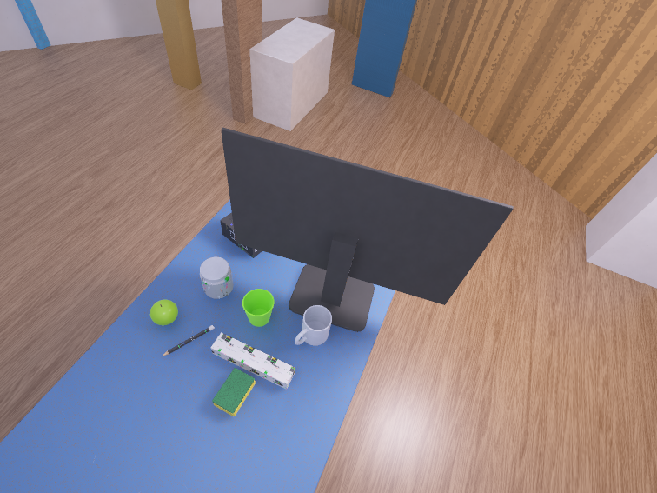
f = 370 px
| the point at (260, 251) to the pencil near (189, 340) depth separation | 7.8 inches |
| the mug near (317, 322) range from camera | 39.5 inches |
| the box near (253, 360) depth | 34.9 inches |
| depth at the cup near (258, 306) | 39.5 inches |
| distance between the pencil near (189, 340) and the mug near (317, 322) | 12.9 inches |
